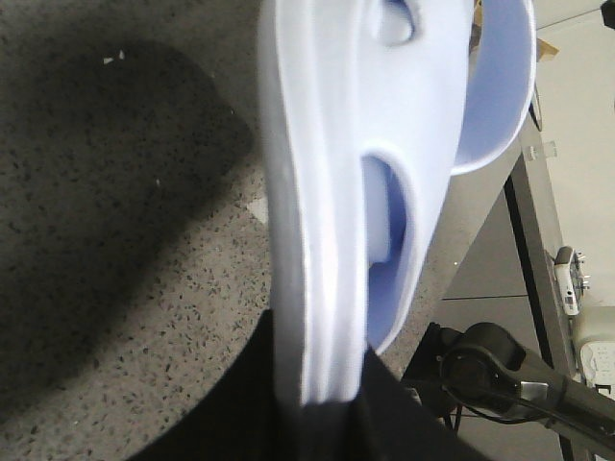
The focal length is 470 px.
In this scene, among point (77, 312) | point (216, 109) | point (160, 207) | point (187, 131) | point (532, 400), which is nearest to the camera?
point (77, 312)

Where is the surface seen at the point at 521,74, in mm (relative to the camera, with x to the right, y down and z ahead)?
(90, -58, 201)

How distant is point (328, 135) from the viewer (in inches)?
3.10

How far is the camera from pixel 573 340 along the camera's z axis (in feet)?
4.86

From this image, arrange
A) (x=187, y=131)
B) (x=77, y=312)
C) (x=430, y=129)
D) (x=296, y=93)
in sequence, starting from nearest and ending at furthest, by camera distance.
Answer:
1. (x=296, y=93)
2. (x=430, y=129)
3. (x=77, y=312)
4. (x=187, y=131)

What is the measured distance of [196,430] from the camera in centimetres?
6.7

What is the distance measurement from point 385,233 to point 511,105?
10.6 cm

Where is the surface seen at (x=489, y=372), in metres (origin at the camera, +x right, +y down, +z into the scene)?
(0.180, 0.160, 0.475)

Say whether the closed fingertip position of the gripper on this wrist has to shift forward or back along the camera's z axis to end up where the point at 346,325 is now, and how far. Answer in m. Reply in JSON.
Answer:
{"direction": "back", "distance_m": 0.040}

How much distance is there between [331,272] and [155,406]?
14.4 centimetres

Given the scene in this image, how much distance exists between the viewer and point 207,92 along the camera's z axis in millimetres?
243

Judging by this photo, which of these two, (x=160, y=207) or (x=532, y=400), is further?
(x=532, y=400)

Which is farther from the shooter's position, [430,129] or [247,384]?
[430,129]

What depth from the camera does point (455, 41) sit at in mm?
144

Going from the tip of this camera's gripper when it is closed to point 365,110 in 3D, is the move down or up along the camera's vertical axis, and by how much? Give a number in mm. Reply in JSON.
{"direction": "up", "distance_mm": 55}

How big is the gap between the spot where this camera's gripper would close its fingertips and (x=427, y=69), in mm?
81

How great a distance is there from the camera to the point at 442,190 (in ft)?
0.48

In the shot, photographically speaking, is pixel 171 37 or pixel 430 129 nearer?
pixel 430 129

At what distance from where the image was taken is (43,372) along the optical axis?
0.504ft

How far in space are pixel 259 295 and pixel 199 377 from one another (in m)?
0.06

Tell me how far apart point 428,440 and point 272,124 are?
0.05 metres

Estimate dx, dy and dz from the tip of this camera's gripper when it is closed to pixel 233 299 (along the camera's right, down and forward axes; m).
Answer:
(-0.036, 0.010, 0.117)

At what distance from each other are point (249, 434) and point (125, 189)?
0.480 feet

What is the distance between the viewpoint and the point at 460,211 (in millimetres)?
630

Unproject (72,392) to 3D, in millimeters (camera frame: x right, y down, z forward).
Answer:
(-79, 61, 160)

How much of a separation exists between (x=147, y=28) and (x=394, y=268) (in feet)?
0.52

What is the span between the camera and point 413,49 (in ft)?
0.41
